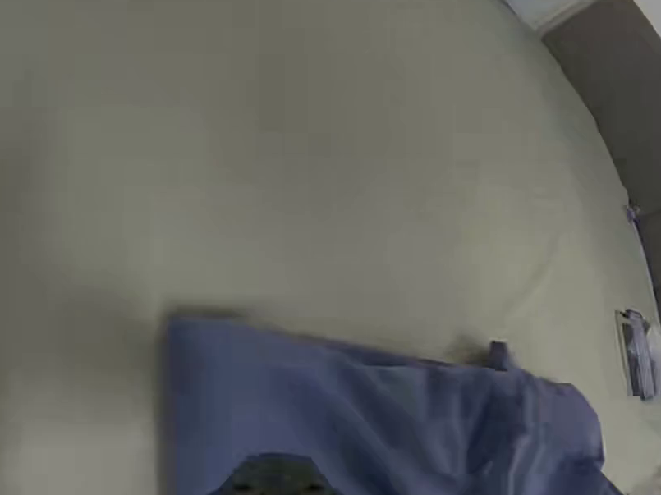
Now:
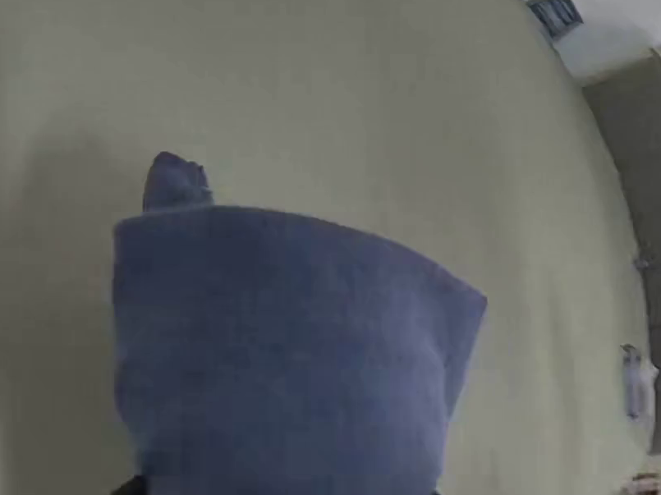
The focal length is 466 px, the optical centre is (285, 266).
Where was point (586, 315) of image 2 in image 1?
[533, 258]
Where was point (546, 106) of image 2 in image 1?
[460, 28]
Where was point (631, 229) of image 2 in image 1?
[617, 178]
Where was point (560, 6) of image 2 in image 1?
out of view
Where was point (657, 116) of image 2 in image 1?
[628, 50]
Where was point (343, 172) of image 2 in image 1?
out of view
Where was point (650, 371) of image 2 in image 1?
out of view
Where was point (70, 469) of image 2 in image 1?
out of view
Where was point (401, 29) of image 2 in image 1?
out of view
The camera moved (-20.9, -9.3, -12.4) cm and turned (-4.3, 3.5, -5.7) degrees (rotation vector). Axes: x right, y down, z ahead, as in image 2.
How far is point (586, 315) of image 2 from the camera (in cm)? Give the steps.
In image 1: (533, 258)
Lens distortion: too large to triangulate
Depth by eye ≈ 61.0 cm
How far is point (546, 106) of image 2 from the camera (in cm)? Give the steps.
In image 1: (460, 28)
Lens distortion: too large to triangulate
Depth by eye ≈ 73.9 cm
